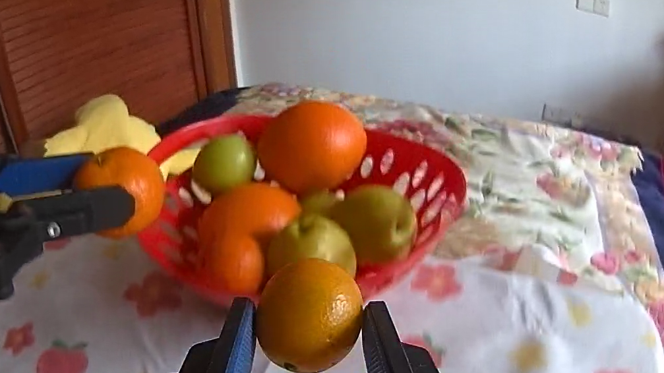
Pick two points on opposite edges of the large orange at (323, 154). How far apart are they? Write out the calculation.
Physical span ~ 7.7 cm
Endpoints: (274, 119), (351, 173)
Apparent span = sqrt((351 - 274)**2 + (173 - 119)**2) = 94 px
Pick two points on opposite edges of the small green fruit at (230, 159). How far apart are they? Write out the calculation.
Physical span ~ 5.6 cm
Endpoints: (192, 176), (254, 150)
Apparent span = sqrt((254 - 192)**2 + (176 - 150)**2) = 67 px
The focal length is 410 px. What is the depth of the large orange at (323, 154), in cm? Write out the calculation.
Distance = focal length * physical span / apparent span = 410 * 7.7 / 94 = 33.6 cm
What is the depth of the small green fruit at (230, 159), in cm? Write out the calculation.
Distance = focal length * physical span / apparent span = 410 * 5.6 / 67 = 34.3 cm
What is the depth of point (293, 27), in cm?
210.4
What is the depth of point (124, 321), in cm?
29.4
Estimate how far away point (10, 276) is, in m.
0.10
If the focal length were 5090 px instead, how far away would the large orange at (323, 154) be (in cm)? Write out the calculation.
Distance = focal length * physical span / apparent span = 5090 * 7.7 / 94 = 416.9 cm
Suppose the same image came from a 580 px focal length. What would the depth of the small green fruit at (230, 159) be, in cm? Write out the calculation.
Distance = focal length * physical span / apparent span = 580 * 5.6 / 67 = 48.5 cm
